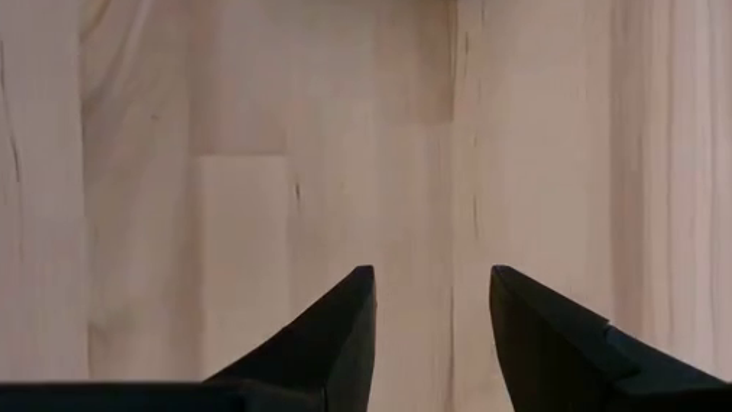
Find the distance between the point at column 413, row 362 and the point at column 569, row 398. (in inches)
8in
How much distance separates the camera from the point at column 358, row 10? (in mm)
249mm
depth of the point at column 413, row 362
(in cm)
26cm
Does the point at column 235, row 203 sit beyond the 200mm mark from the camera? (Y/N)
Y
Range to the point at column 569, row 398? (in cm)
7cm
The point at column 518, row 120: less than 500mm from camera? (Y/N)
Y
